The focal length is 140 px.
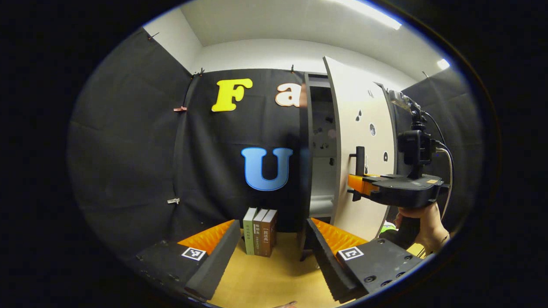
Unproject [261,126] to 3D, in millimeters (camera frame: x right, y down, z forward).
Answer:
(-91, -224, 988)

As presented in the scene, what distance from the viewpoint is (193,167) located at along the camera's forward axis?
3.253 feet

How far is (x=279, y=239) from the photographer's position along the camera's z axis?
74.2cm

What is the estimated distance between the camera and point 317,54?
3.860 feet

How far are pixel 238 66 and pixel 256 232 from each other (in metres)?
1.577

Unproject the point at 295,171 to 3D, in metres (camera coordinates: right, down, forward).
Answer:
(0.155, 0.142, 0.975)

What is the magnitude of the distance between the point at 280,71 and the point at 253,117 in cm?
57.4

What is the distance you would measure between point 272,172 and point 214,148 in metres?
0.489

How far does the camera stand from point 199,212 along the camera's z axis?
93.2 cm

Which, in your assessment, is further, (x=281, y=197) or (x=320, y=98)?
(x=281, y=197)

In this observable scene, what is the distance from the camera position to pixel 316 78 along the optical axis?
0.548 m

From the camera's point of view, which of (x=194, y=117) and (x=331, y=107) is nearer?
(x=331, y=107)

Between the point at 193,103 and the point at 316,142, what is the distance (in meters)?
1.123

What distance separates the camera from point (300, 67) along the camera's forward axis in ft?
3.726

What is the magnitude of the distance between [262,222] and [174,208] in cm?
83.8

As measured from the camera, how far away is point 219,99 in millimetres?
1018

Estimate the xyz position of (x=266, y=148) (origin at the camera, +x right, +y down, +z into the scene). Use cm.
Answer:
(-5.5, -4.3, 97.5)

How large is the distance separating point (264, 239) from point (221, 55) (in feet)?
6.525

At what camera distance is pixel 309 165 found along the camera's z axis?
1.648 ft

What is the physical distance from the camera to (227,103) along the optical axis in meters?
1.005
